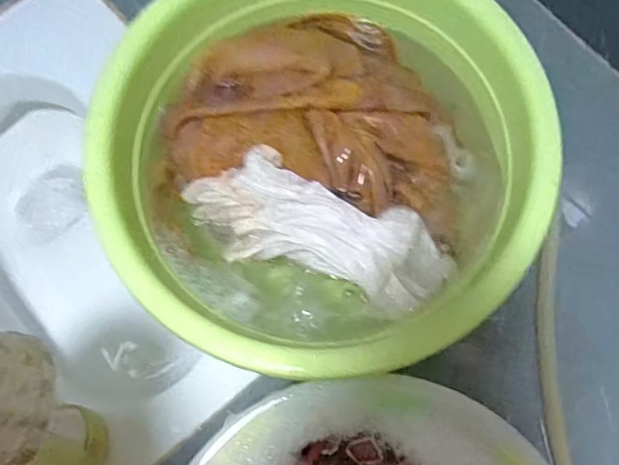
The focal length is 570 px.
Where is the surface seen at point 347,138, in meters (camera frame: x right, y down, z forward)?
(0.036, -0.087, 0.535)

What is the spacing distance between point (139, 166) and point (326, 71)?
0.646 feet

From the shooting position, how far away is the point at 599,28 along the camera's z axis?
68.2 cm

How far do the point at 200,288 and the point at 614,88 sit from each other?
1.791ft

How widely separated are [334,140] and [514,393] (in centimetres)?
32.6

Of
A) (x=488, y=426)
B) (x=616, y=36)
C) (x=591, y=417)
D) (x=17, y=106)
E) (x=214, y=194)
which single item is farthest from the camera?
(x=17, y=106)

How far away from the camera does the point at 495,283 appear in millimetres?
456

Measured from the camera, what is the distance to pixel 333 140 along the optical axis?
532 millimetres

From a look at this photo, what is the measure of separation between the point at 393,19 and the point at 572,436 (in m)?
0.457

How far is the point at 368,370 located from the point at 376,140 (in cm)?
22.3

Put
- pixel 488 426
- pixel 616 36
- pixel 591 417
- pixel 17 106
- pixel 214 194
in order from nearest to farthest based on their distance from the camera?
pixel 488 426 → pixel 214 194 → pixel 591 417 → pixel 616 36 → pixel 17 106

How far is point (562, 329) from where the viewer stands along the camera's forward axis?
0.598 m

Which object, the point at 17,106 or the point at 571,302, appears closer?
the point at 571,302

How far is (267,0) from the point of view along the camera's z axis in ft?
1.798

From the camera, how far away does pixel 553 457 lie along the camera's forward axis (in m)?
0.548

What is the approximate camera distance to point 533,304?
0.600 metres

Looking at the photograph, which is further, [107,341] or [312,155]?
[107,341]

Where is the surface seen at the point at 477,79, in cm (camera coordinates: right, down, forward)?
(15.6, -14.1, 53.1)

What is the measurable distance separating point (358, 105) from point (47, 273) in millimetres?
452

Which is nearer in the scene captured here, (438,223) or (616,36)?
(438,223)

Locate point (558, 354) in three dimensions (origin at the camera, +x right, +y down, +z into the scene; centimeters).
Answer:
(26.4, 12.9, 58.7)

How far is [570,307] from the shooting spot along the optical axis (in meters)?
0.607

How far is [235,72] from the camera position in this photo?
0.570m
